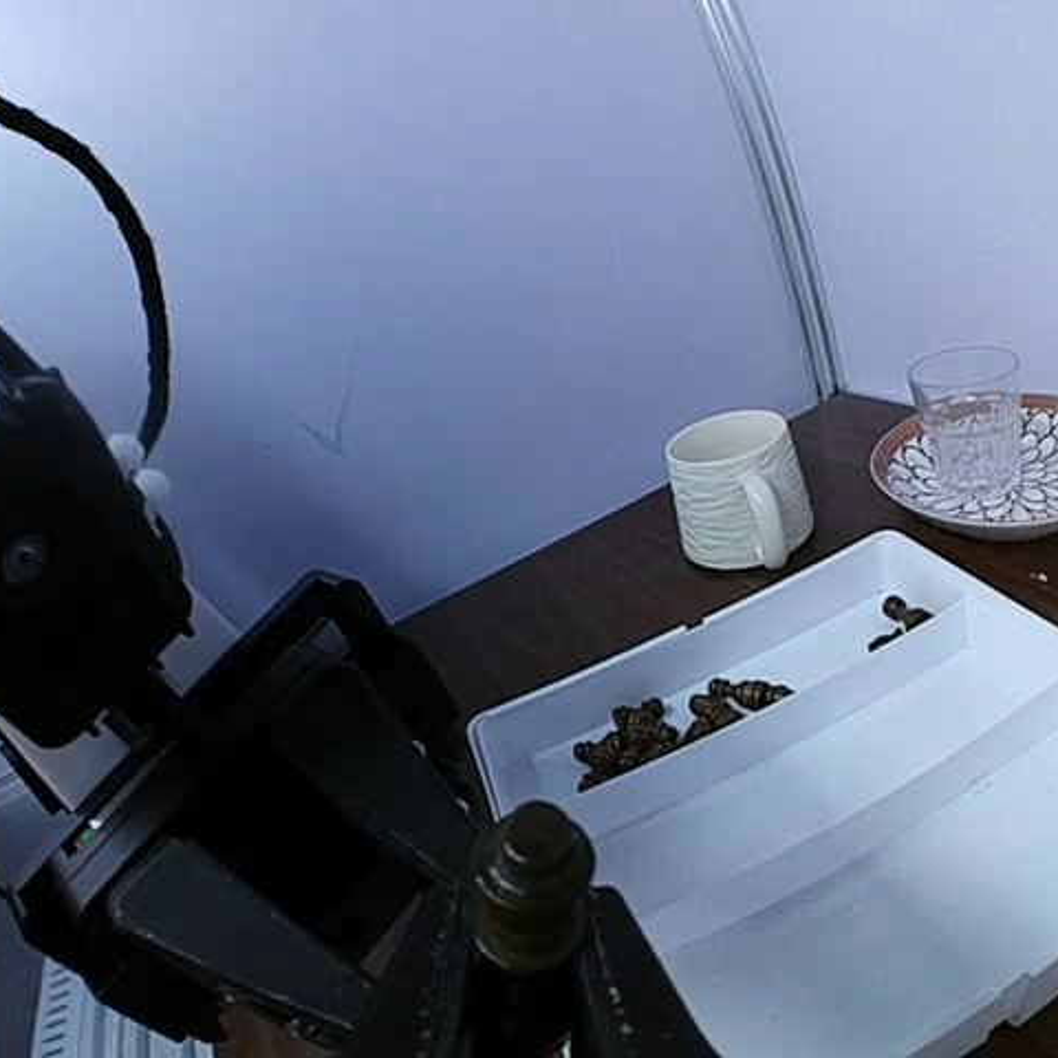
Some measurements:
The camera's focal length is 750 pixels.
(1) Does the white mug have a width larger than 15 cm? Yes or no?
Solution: No
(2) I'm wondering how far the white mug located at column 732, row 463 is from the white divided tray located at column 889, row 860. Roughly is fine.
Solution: Looks like 28 cm.
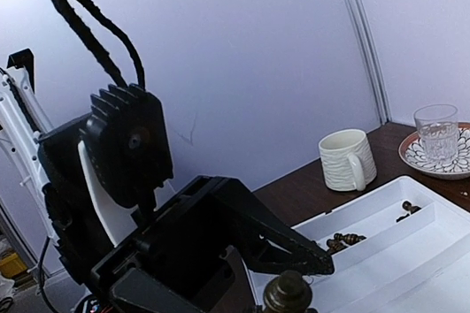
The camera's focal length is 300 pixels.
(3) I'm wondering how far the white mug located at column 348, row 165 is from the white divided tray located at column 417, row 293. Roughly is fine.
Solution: Looks like 27 cm.
